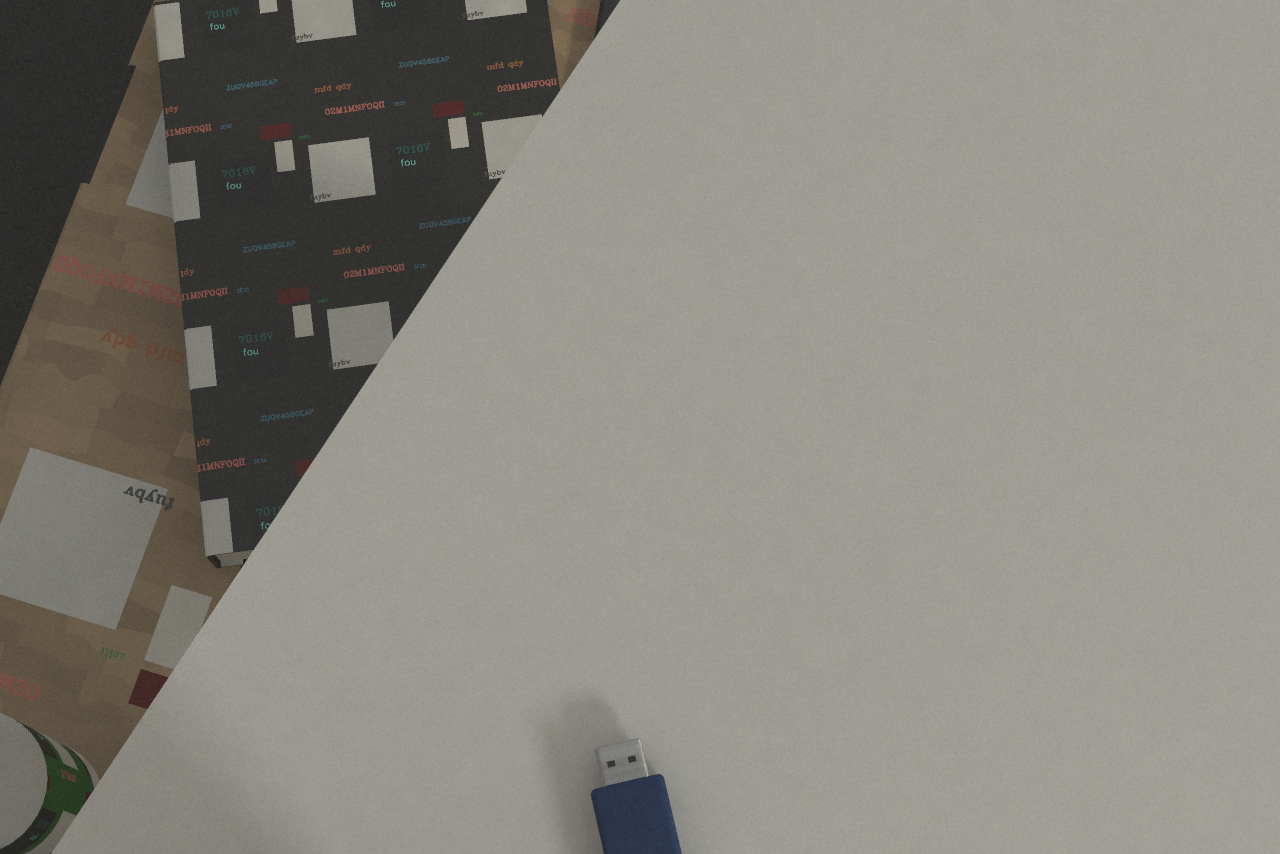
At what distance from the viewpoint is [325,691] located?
1.270 feet

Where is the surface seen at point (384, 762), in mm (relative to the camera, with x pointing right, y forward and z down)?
(-44, 384, 58)

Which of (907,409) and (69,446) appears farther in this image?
(69,446)

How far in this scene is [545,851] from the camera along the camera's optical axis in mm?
380

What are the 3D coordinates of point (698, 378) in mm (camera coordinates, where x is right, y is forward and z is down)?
(11, 402, -9)

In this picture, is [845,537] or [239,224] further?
[239,224]

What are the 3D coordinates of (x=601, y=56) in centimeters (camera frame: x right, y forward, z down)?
(-0.7, 41.9, -7.0)

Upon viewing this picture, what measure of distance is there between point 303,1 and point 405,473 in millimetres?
571

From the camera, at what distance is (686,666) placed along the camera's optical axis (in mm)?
389

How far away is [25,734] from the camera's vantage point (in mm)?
772

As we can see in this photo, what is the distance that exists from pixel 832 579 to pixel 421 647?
0.241 feet

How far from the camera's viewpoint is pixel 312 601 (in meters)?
0.391

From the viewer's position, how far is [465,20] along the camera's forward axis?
0.926 metres

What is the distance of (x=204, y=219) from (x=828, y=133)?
533 mm

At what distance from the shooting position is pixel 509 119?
91.5 cm

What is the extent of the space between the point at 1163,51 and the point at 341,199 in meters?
0.534

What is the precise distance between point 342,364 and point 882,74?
1.634ft

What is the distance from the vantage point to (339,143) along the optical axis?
912mm

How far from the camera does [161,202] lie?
0.930 meters

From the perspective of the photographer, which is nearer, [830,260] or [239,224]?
[830,260]

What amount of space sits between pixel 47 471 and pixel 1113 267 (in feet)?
1.944
